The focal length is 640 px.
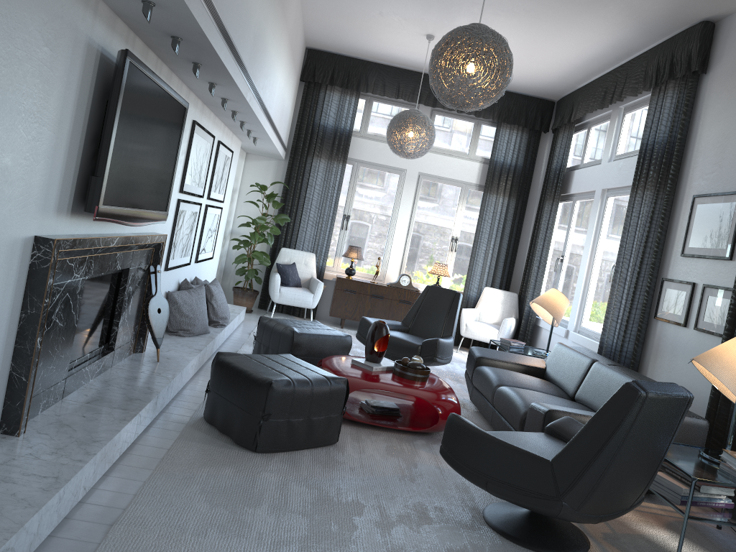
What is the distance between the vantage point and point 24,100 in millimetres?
2132

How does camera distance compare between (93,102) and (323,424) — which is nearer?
(93,102)

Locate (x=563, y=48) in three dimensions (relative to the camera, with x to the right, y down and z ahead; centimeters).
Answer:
(189, -195, 617)

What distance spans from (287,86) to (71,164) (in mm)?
4295

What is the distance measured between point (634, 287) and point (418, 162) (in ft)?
11.9

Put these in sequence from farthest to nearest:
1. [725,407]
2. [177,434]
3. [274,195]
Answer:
[274,195] > [725,407] > [177,434]

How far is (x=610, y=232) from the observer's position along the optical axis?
20.3 ft

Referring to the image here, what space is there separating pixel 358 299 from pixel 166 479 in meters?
5.05

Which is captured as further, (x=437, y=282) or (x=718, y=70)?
(x=437, y=282)

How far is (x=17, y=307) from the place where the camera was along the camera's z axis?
237 centimetres

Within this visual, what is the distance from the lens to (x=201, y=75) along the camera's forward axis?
12.1ft

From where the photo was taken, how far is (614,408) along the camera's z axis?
7.85 feet

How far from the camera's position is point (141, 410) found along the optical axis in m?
2.98

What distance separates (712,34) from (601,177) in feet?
6.12

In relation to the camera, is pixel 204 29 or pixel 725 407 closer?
pixel 204 29

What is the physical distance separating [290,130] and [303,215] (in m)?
1.07

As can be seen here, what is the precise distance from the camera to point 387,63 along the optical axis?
312 inches

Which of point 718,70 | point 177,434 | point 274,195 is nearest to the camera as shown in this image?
point 177,434

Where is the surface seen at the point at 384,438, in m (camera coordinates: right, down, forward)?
(0.10, 1.11, 3.76)

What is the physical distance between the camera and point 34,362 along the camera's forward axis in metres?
2.43

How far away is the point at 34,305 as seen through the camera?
241 centimetres

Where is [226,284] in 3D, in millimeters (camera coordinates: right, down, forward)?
(-1787, 435, 8019)

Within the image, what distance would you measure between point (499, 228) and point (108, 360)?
5.59 meters
